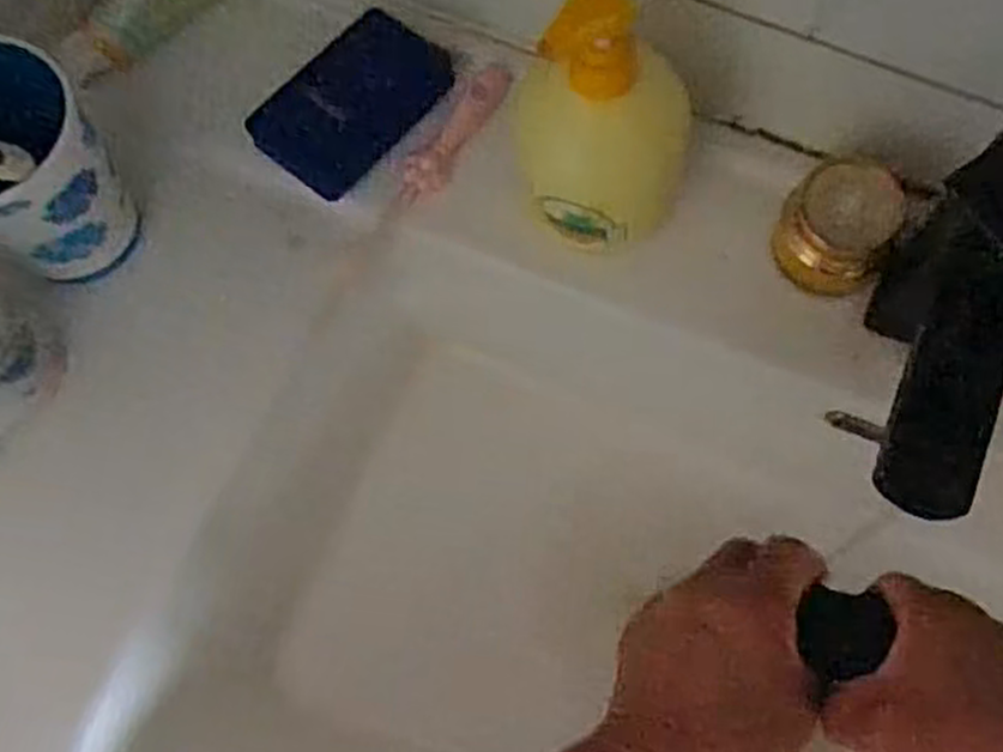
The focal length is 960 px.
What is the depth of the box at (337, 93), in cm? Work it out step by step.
Edges: (284, 170), (422, 35)
Physical span ≈ 10.6 cm
Span in the image = √((422 - 284)² + (170 - 35)²) = 193 px
Depth = focal length · physical span / span in the image = 960 · 10.6 / 193 = 52.7 cm
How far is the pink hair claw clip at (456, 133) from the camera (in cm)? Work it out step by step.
Edges: (506, 67), (403, 201)
Physical span ≈ 9.4 cm
Span in the image = √((506 - 403)² + (201 - 67)²) = 169 px
Depth = focal length · physical span / span in the image = 960 · 9.4 / 169 = 53.4 cm
